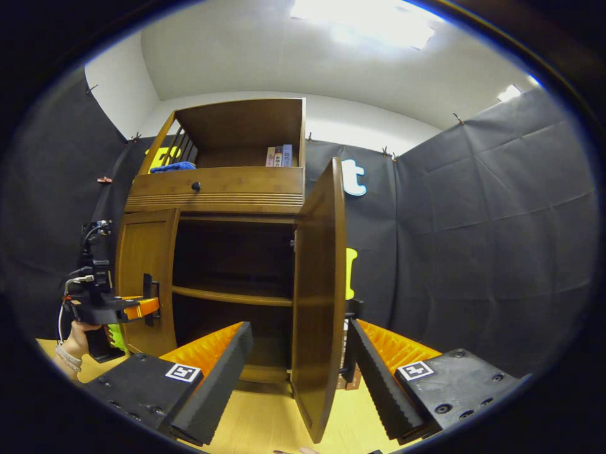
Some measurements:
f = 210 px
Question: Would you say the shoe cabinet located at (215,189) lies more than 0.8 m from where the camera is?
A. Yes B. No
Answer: B

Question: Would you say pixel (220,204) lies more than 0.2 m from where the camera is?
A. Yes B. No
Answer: A

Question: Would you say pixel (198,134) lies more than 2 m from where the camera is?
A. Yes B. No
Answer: B

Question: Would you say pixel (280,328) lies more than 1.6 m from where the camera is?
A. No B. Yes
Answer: A

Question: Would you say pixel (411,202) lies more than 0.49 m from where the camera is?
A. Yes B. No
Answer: A

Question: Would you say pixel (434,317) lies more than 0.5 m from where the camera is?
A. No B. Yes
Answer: B

